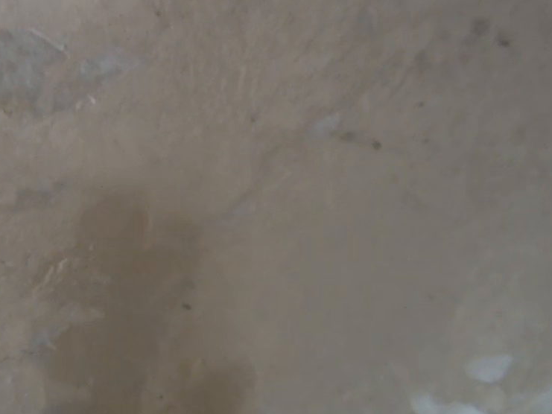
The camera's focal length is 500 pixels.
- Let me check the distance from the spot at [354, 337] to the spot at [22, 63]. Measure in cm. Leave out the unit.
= 8.1
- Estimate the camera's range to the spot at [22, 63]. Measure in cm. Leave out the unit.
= 9.0
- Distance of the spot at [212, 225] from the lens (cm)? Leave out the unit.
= 9.9
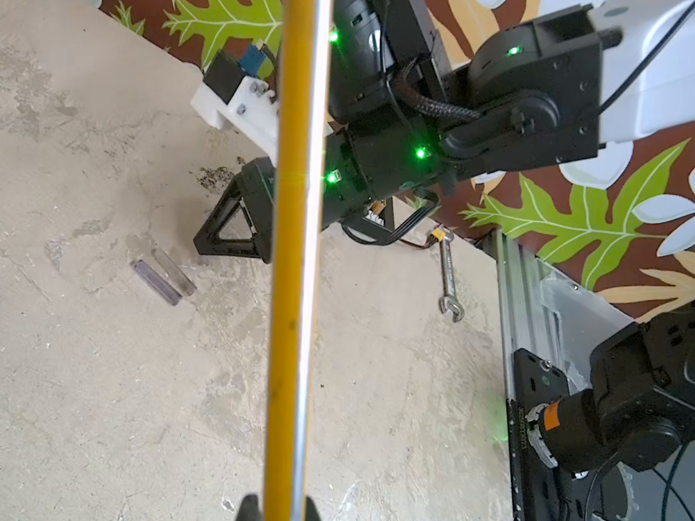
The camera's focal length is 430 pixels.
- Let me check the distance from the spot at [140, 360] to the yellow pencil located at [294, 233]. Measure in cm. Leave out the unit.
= 29.3
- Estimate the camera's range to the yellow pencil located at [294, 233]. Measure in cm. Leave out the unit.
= 5.8
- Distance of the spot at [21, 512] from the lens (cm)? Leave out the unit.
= 21.3
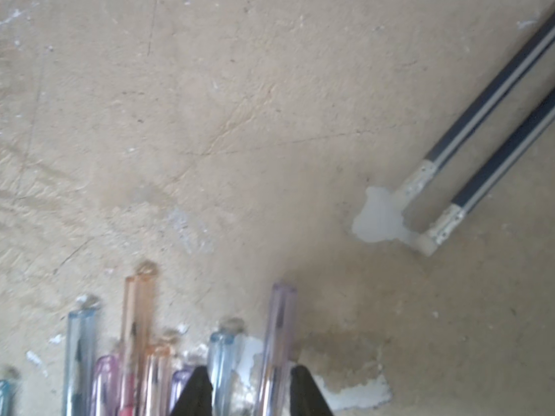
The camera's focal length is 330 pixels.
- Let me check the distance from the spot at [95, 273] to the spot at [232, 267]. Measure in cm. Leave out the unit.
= 6.0
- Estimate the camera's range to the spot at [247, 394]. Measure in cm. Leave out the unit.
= 13.1
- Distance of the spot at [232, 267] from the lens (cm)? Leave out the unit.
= 13.5
